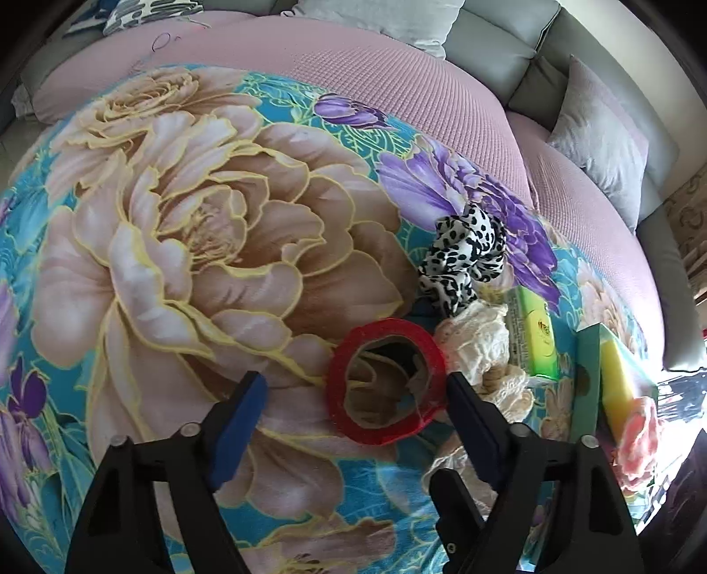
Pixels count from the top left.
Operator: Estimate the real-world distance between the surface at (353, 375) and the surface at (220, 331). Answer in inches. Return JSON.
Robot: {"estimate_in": 2.7}
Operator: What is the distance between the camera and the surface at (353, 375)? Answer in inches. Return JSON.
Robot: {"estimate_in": 5.1}
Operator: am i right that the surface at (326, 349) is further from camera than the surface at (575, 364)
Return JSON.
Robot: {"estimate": false}
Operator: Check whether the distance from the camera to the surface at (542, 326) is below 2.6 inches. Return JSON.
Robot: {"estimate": false}
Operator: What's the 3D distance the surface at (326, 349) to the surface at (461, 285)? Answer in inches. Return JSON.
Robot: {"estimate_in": 2.9}
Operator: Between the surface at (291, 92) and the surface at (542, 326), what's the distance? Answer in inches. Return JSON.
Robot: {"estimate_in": 11.4}
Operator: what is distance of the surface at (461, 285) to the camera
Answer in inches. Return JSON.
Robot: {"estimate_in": 4.9}
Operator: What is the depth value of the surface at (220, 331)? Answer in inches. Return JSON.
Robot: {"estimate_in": 4.7}
